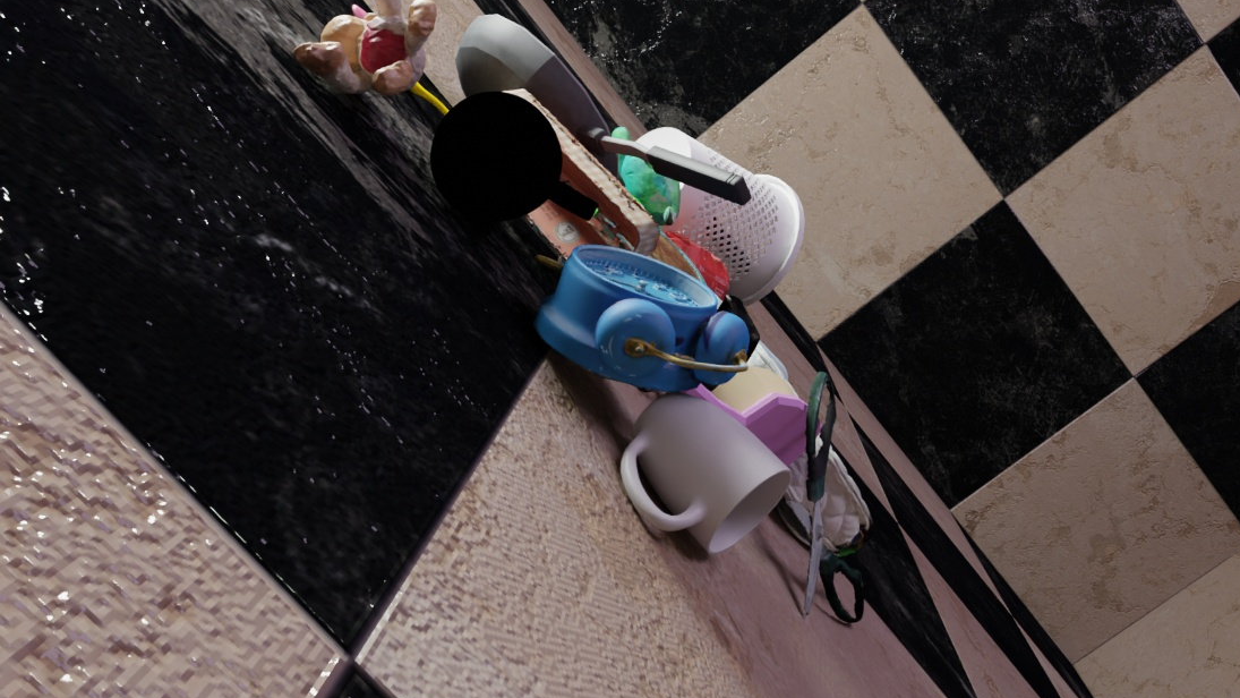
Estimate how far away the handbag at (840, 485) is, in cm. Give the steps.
Endpoints: (750, 358), (858, 547)
True size ≈ 20.8 cm
Size in the image = √((858 - 750)² + (547 - 358)²) = 218 px
Focal length ≈ 1040 px
Depth = focal length · true size / size in the image = 1040 · 20.8 / 218 = 99.2 cm
